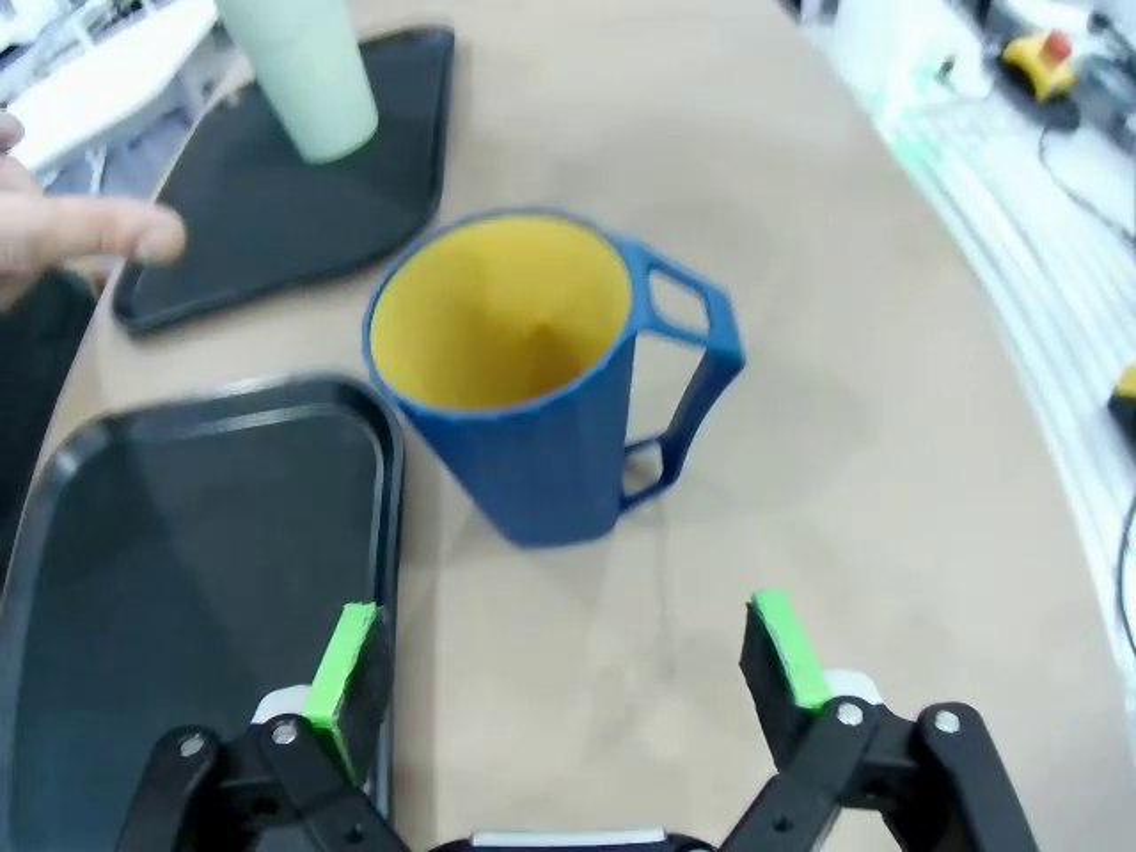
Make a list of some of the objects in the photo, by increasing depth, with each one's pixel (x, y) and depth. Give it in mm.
- blue mug: [504, 339]; 235 mm
- black tray: [194, 561]; 269 mm
- light green cup: [306, 59]; 350 mm
- black tray: [261, 220]; 399 mm

